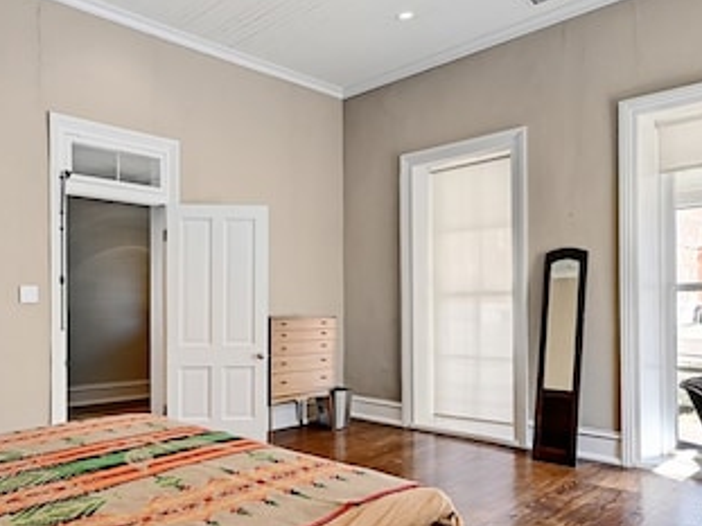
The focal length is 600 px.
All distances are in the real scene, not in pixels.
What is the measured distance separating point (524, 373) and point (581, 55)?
2564 mm

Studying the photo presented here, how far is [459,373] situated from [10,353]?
3920 mm

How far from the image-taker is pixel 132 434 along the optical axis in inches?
99.3

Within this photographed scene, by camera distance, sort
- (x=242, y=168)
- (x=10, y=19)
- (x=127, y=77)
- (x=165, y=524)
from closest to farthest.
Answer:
(x=165, y=524), (x=10, y=19), (x=127, y=77), (x=242, y=168)

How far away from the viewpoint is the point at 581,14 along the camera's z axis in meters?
5.06

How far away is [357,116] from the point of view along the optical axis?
650 centimetres

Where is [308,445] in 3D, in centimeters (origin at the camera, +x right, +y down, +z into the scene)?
(-40, 159, 510)

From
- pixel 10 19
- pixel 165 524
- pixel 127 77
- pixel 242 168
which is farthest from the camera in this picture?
pixel 242 168

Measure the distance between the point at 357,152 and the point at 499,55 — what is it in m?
1.68

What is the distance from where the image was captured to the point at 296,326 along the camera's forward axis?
221 inches

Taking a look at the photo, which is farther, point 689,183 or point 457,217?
point 457,217

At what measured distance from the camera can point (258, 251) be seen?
521 cm

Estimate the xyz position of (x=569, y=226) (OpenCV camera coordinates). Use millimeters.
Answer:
(1693, -272, 5062)

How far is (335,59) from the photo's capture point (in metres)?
5.80

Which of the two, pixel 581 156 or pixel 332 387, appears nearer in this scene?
pixel 581 156

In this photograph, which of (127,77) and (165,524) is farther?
(127,77)

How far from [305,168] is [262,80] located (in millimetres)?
957

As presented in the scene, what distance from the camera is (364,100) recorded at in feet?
21.2

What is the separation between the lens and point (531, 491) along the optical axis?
4.03 meters

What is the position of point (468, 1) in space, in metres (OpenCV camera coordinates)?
(0.85, -1.97, 4.83)

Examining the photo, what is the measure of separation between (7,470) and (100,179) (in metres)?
2.97

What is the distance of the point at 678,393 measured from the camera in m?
4.82

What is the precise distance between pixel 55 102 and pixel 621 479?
4.81 meters
